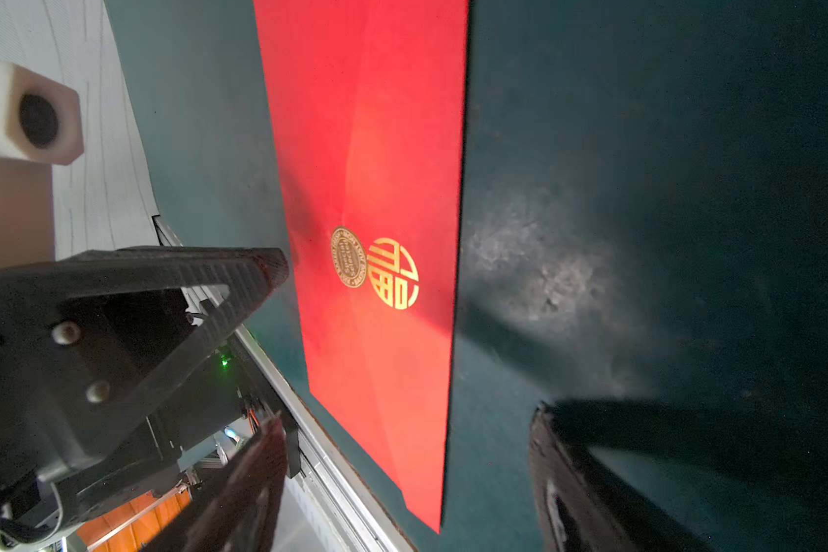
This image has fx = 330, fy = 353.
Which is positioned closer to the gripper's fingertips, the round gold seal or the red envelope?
The round gold seal.
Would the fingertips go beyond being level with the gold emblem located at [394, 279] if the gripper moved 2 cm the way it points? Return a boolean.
False
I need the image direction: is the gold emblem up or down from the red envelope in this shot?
Down.
